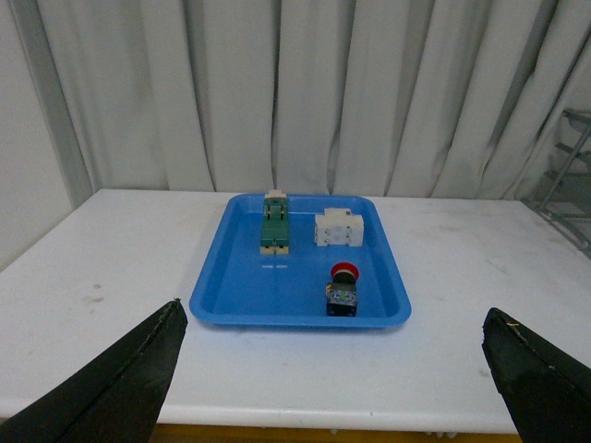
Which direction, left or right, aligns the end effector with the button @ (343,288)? Right
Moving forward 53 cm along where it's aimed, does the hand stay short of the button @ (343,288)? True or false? False
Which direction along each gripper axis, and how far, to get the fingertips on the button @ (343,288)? Right 5.1 cm; down 22.3 cm; forward 27.8 cm
